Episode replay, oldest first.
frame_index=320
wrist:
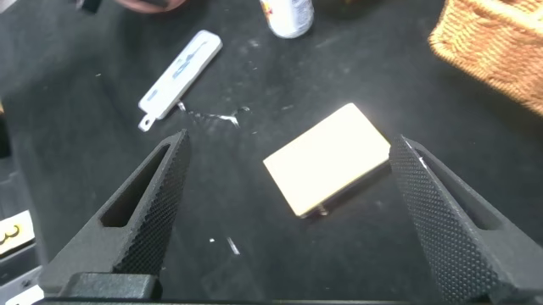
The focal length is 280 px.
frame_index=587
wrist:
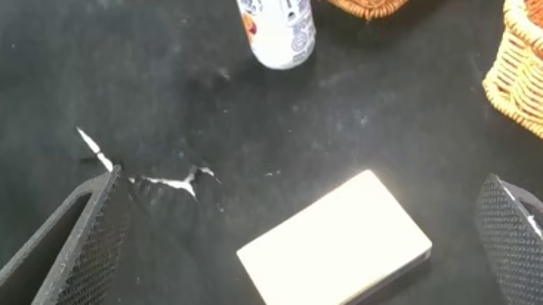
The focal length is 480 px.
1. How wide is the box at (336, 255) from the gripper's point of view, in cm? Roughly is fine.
6
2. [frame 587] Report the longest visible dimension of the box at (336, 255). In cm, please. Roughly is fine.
10
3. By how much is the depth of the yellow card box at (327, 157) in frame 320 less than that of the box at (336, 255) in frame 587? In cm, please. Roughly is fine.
4
